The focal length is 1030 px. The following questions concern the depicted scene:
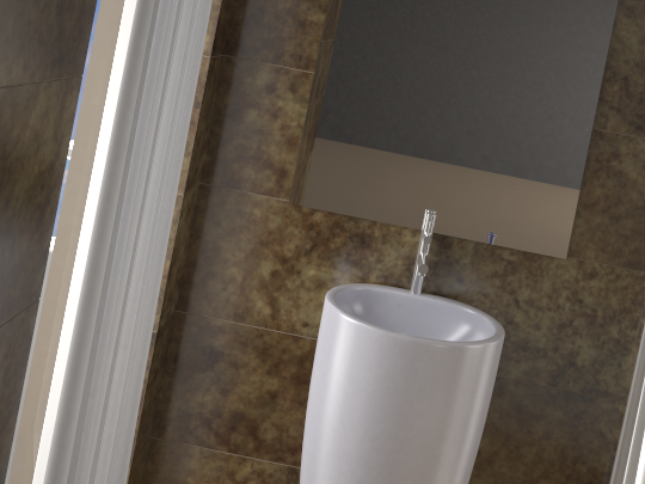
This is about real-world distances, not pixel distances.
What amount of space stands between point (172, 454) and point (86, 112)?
1.00 m

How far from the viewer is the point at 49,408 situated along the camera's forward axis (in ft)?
9.07

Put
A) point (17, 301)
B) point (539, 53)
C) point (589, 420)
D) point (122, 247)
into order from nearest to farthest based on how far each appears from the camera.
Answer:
point (17, 301) → point (122, 247) → point (539, 53) → point (589, 420)

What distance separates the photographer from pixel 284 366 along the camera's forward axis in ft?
9.70

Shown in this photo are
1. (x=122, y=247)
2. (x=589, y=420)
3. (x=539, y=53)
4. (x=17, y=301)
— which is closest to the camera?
(x=17, y=301)

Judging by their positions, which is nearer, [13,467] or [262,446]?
[13,467]

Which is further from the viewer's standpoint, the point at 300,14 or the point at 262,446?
the point at 262,446

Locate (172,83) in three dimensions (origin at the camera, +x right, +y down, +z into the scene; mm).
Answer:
(-302, -319, 2079)

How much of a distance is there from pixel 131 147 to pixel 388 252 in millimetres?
1180

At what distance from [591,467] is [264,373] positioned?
0.93 m

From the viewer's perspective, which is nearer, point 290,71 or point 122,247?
point 122,247

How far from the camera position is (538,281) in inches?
112

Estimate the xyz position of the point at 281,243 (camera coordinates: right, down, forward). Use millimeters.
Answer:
(-111, -2, 2889)

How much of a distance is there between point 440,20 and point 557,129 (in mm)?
432

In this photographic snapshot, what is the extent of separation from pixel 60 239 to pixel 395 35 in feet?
3.31

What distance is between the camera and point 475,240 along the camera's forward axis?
9.29 ft

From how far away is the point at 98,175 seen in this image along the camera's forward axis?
104 inches

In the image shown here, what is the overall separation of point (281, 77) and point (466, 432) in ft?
3.37

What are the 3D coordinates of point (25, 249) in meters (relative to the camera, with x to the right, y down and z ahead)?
(-0.43, 0.01, 1.57)

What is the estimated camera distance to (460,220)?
2.82 meters

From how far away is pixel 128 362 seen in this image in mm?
2256

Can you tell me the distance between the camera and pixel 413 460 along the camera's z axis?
8.26 ft

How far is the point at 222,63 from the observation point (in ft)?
9.17
